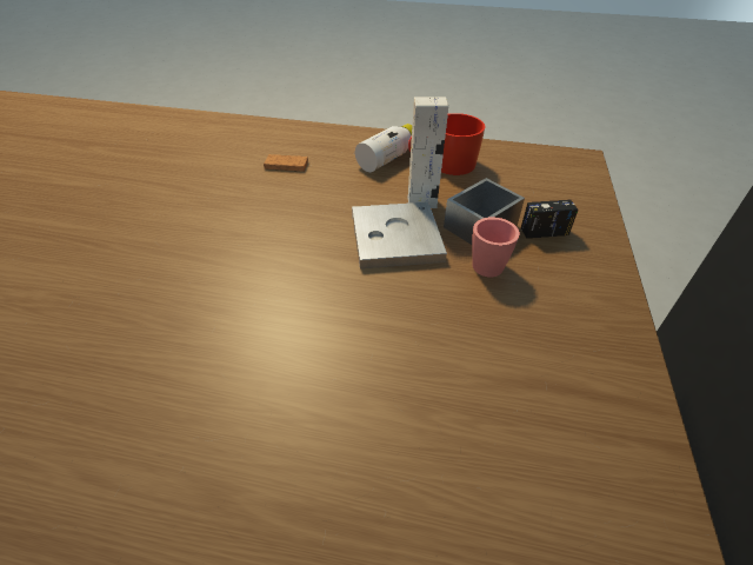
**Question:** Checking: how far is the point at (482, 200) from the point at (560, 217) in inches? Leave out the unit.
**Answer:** 4

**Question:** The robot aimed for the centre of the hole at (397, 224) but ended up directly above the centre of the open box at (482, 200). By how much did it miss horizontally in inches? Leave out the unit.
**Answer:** 4

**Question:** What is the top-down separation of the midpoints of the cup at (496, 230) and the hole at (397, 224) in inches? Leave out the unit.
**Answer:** 5

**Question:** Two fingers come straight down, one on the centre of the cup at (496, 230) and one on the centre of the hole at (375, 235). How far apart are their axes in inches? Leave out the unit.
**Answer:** 5

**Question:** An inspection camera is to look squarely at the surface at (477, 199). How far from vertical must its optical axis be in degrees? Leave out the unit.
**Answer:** 89

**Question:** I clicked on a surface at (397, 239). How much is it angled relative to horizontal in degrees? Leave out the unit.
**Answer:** 0

